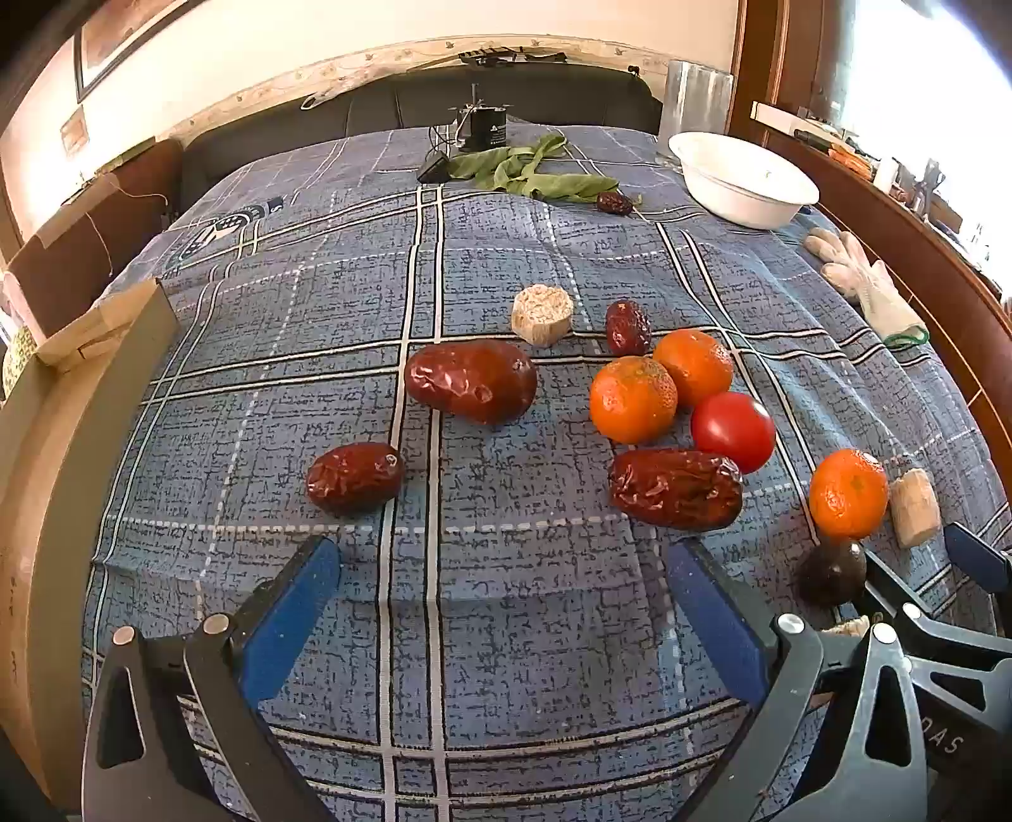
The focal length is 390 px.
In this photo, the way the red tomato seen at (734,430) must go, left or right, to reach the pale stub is left.
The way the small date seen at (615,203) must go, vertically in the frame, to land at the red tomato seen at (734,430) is down.
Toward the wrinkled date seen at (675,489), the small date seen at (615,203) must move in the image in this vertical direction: down.
